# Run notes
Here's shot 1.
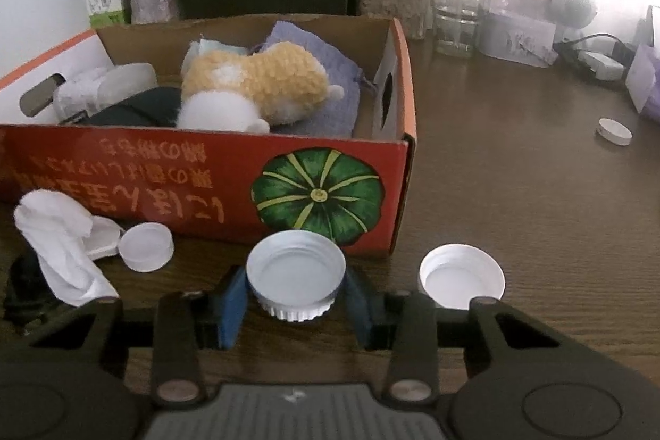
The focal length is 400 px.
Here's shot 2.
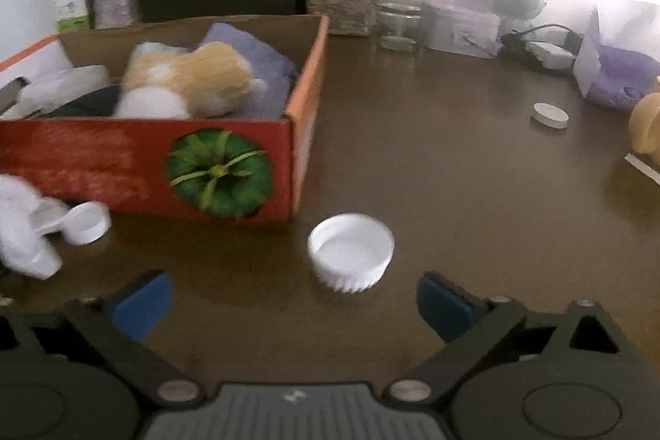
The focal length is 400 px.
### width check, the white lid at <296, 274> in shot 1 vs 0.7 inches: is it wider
yes

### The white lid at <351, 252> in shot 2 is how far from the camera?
The white lid at <351, 252> in shot 2 sits about 7.6 inches away.

